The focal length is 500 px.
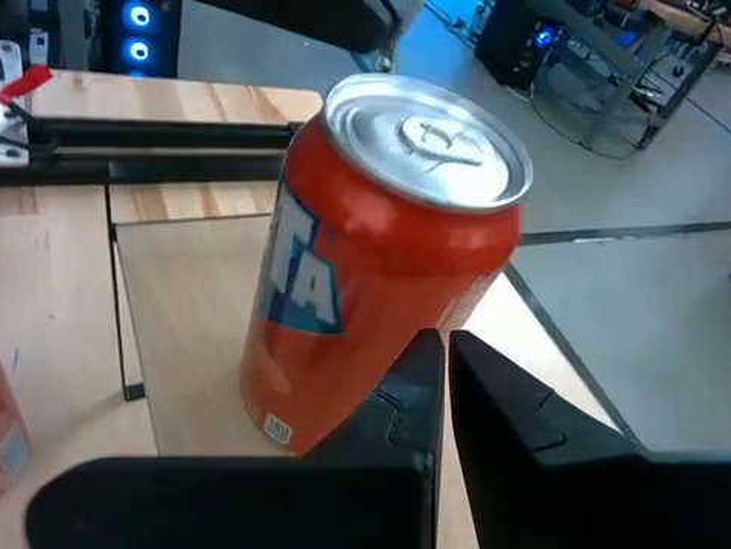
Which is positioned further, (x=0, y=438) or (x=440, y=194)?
(x=0, y=438)

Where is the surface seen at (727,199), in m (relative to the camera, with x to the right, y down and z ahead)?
(2.344, -0.488, 2.985)

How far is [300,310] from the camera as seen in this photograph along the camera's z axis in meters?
0.137

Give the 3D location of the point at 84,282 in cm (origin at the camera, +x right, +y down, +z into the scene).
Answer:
(-20.6, 0.6, 38.2)

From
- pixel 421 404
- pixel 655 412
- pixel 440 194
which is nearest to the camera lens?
pixel 421 404

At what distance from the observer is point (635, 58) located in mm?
2737

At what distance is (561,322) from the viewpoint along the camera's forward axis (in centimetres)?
179.1

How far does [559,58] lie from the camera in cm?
317.7

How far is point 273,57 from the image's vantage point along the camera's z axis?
2.545 meters

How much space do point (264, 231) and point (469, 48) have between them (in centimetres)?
371.3

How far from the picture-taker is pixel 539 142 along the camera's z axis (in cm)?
277.0

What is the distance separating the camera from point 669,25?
246.1cm

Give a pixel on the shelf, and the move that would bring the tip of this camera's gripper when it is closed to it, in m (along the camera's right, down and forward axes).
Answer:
(192,305), offset (-0.093, -0.004, 0.109)

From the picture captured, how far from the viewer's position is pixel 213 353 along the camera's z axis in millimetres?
204

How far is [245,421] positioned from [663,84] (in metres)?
3.875

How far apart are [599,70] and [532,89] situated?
454 millimetres

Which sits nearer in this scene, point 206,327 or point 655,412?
point 206,327

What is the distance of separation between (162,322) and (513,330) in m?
0.172
